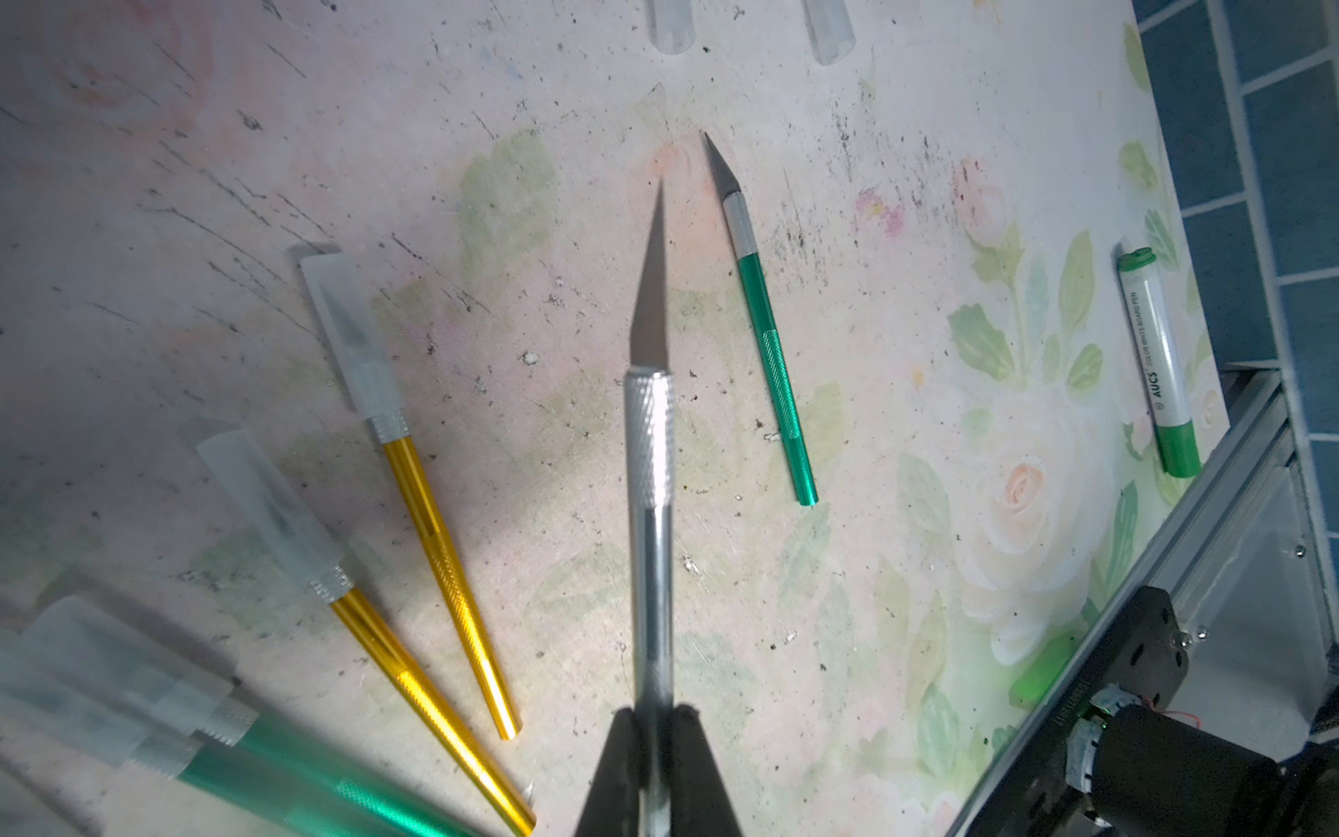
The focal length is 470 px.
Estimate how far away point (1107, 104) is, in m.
0.253
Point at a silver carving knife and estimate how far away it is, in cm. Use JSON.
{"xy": [649, 448], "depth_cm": 7.6}
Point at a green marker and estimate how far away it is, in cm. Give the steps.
Location: (1156, 363)
Opposite edges: (1134, 250), (1187, 477)
Span in the image = √((1187 − 1134)² + (477 − 250)²) = 233 px
True span ≈ 13.6 cm
Depth = focal length × true span / span in the image = 470 × 13.6 / 233 = 27.4 cm
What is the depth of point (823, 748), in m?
0.202
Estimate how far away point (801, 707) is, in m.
0.195
